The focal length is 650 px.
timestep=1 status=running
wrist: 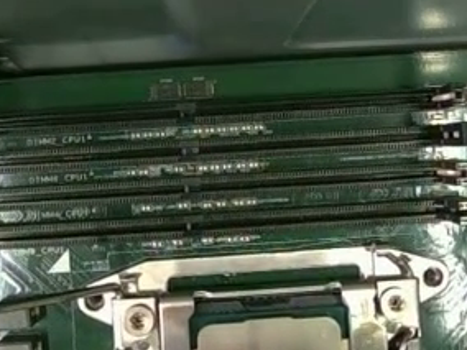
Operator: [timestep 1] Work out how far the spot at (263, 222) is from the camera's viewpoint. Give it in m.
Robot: 0.181
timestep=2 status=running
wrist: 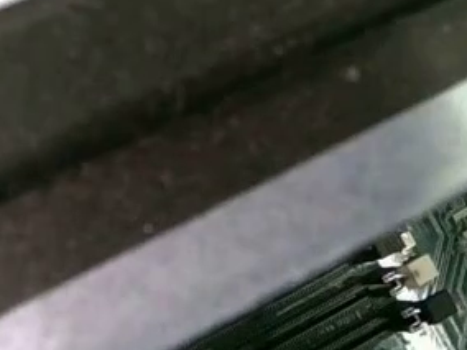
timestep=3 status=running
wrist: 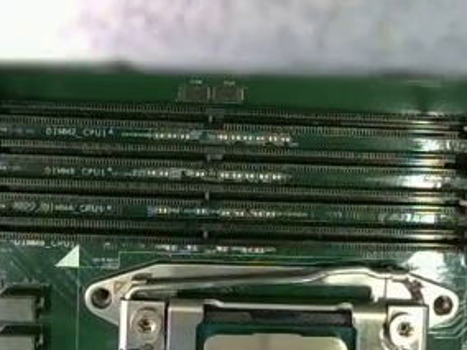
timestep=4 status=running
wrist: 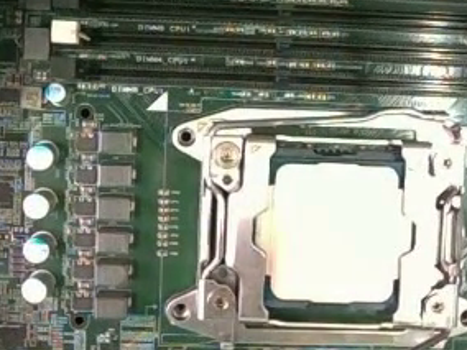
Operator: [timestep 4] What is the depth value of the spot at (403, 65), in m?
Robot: 0.206
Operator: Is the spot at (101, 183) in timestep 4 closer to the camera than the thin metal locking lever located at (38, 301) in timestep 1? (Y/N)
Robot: N
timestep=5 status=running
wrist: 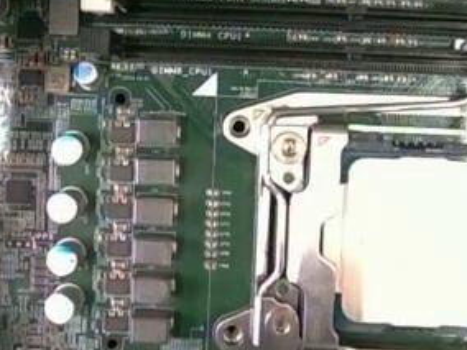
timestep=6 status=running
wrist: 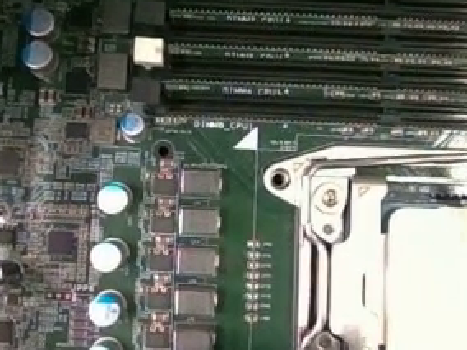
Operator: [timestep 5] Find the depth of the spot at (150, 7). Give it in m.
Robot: 0.166
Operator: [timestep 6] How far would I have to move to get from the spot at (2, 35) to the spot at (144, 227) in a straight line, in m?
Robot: 0.067
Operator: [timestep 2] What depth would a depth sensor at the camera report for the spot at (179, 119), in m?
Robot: 0.032
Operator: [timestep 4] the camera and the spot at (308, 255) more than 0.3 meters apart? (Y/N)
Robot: N
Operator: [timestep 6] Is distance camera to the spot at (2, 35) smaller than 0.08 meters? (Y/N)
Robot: N
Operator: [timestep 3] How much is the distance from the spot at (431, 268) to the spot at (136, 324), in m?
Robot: 0.082
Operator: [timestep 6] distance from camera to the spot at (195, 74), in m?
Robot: 0.175
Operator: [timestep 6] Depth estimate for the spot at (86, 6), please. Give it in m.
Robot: 0.180
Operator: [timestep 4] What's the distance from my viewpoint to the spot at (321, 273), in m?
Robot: 0.204
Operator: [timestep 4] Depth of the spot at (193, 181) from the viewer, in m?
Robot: 0.207
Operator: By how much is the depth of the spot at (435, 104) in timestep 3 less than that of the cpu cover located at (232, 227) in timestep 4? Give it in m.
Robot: 0.027
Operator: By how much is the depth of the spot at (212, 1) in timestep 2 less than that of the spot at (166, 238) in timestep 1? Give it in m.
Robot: 0.149
